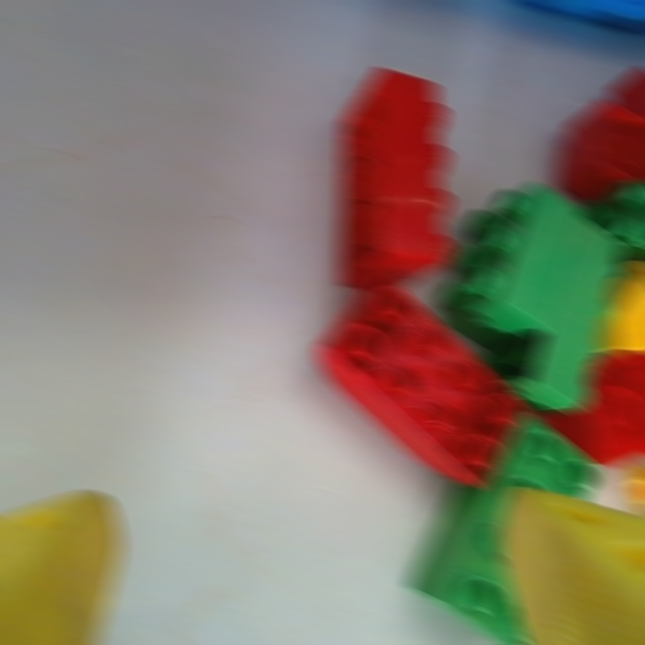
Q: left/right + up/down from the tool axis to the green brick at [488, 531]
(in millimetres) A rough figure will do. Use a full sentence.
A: In the plane perpendicular to the gripper's axis, the tool must move to align with the green brick at [488, 531] by 53 millimetres right and 49 millimetres down.
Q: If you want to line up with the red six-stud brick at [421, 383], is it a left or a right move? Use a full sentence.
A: With respect to the fingers, the red six-stud brick at [421, 383] is located on the right.
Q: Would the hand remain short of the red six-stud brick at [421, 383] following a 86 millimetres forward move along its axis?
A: No.
